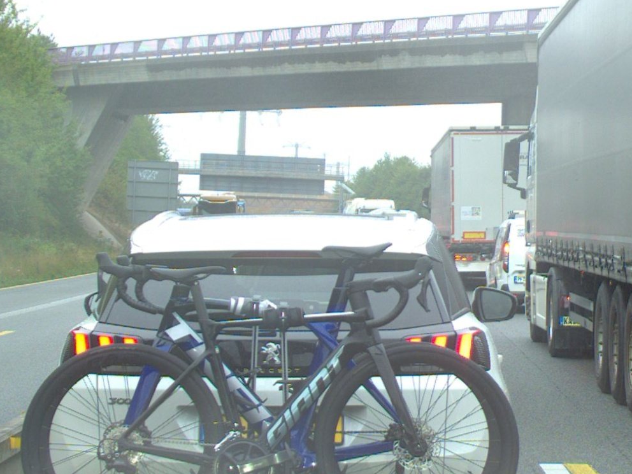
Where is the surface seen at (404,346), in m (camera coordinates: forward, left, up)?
(7.21, -0.29, -0.36)

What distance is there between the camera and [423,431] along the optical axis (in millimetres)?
7249

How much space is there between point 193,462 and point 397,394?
2.52ft

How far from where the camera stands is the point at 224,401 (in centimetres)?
769

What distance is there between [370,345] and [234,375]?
1.64 feet

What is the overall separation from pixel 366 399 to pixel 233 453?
47 centimetres

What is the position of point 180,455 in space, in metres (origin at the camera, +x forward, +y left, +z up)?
(7.62, 0.47, -0.76)

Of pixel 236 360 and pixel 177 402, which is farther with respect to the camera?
pixel 177 402

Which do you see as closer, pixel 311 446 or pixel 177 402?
pixel 311 446

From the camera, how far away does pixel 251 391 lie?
7313 millimetres

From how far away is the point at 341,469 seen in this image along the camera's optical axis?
7206mm

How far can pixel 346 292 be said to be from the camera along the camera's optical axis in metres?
7.35

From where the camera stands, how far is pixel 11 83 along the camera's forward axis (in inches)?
2974

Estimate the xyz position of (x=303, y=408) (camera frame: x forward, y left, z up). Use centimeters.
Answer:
(749, 4, -58)

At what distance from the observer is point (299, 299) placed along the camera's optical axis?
730cm

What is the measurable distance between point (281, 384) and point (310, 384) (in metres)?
0.12

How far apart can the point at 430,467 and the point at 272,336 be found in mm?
676

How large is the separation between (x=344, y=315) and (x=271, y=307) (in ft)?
0.84

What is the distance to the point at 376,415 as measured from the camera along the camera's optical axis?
289 inches

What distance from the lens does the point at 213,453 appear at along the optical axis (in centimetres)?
768
